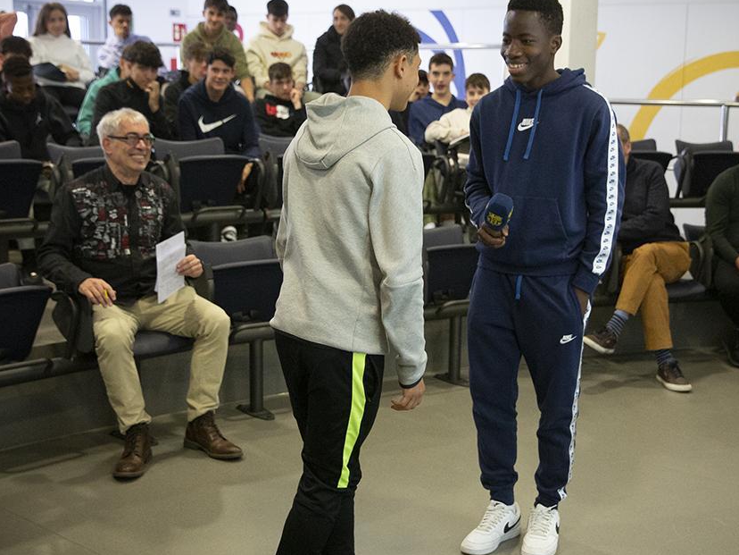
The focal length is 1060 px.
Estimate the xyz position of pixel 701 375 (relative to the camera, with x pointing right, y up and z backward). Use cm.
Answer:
(167, -49, -538)

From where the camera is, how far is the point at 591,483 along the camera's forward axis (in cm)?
382

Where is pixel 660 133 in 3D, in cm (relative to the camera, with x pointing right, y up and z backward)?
(262, 129, -961)

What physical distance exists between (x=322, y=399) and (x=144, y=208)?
2023 mm

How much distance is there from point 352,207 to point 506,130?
0.92 meters

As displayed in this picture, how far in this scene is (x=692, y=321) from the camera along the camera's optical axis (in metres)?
5.88

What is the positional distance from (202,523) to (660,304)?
2.86 m

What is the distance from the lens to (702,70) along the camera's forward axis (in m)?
9.44

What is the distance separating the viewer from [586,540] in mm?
3322

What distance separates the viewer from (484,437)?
3.12m

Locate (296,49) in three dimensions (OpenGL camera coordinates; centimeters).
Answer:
(-55, 173, -803)

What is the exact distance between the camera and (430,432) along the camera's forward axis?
14.3ft

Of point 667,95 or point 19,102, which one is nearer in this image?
point 19,102

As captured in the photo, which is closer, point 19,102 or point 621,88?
point 19,102

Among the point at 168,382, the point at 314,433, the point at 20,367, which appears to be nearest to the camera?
the point at 314,433

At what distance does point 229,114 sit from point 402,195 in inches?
154

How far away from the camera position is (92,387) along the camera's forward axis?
4237 mm

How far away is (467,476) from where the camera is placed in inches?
152

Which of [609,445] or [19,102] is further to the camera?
[19,102]

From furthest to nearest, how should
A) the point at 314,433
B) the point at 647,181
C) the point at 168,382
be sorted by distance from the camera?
the point at 647,181
the point at 168,382
the point at 314,433

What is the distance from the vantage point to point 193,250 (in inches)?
174

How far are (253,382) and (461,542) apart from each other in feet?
5.10

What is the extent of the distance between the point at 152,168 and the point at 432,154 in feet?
6.40
